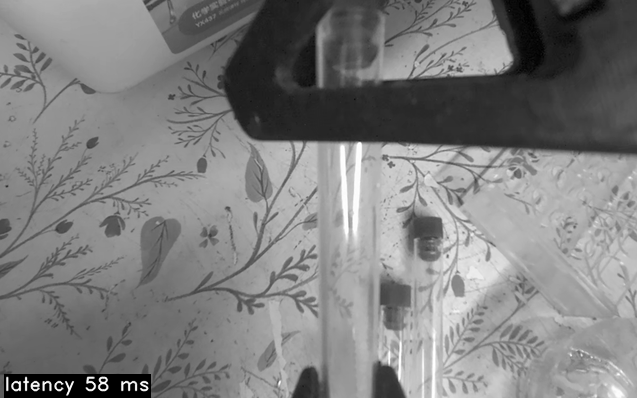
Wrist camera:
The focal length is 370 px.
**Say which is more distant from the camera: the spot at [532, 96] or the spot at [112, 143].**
The spot at [112, 143] is further.

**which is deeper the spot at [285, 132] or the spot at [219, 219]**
I think the spot at [219, 219].

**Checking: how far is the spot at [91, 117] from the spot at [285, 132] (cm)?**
Close to 18.9 centimeters.

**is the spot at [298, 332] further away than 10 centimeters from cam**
Yes.

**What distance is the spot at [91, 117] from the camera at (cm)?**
It's roughly 21.8 centimeters from the lens.

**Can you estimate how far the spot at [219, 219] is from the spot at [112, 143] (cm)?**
Somewhere around 7.3 centimeters.

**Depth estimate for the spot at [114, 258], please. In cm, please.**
About 20.0 centimeters from the camera.

